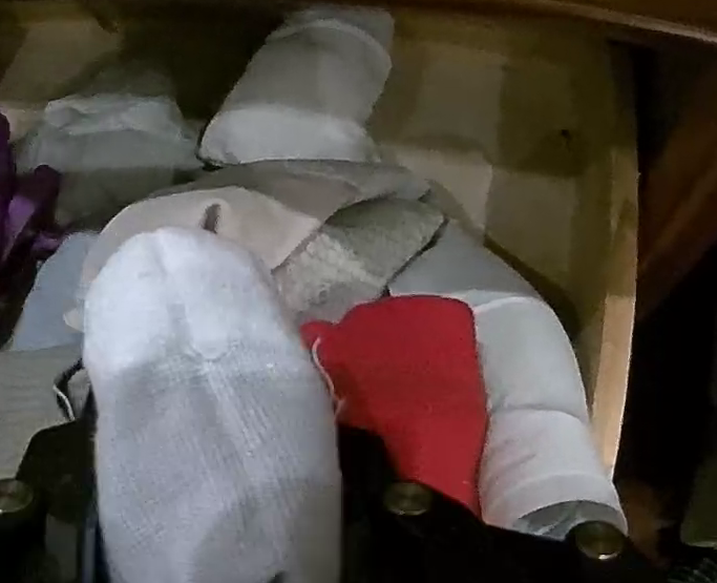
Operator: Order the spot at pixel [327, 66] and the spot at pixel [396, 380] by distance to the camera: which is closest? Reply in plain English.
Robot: The closer one is the spot at pixel [396, 380].
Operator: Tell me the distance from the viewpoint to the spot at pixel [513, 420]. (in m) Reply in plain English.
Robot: That's 0.155 m.
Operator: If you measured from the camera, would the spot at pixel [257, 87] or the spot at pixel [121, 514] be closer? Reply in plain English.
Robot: The closer one is the spot at pixel [121, 514].
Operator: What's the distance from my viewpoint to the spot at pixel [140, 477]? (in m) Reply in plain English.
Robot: 0.080 m, roughly.
